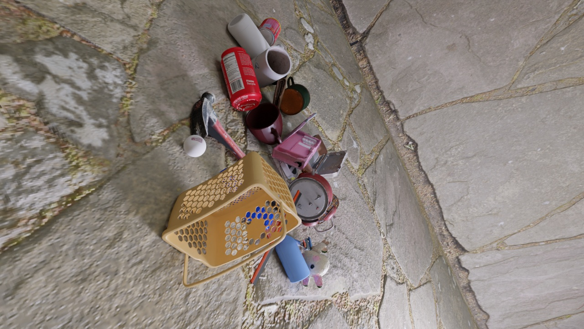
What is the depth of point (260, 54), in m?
1.19
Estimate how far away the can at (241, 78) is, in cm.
100.5
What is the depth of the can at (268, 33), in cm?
133.6
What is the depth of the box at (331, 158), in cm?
129.8
